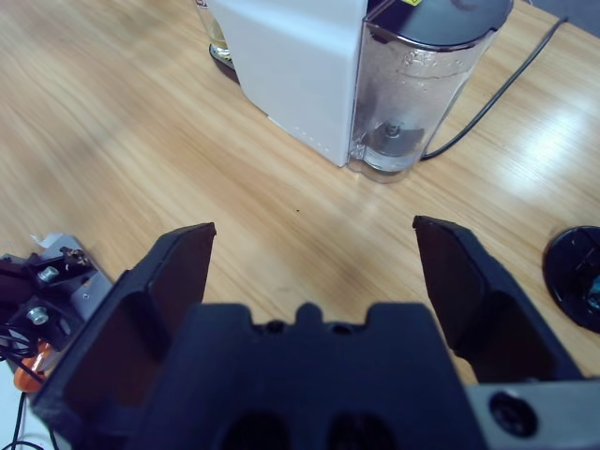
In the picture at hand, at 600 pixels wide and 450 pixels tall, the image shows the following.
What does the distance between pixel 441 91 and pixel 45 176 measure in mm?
469

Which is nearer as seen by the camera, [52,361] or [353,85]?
[353,85]

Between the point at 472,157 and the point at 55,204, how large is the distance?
1.685ft

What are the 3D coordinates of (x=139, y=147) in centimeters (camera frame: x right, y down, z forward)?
(-22.1, -11.9, 36.3)

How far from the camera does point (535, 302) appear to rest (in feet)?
0.891

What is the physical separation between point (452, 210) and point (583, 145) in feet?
0.625

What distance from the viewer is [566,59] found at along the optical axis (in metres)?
0.371

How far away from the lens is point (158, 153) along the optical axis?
0.359 metres

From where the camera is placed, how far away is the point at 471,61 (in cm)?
18.1

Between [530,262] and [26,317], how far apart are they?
1.626ft

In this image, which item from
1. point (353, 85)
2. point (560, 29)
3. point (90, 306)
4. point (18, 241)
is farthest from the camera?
point (560, 29)

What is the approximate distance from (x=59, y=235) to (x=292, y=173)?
0.282m

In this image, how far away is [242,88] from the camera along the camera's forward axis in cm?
36.2

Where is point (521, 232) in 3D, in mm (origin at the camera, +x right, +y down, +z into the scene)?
(228, -6, 295)

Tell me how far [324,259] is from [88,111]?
40.0 cm

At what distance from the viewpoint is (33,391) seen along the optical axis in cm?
26.3

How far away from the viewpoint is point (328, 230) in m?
0.310

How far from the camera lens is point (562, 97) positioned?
35.0cm

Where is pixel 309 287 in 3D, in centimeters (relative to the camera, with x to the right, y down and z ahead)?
(0.2, 5.1, 29.0)

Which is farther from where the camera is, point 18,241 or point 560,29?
point 560,29

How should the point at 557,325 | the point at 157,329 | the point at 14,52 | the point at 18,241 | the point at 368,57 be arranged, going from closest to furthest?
the point at 157,329
the point at 368,57
the point at 557,325
the point at 18,241
the point at 14,52

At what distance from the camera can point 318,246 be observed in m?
0.304

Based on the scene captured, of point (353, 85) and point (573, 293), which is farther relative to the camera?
point (573, 293)
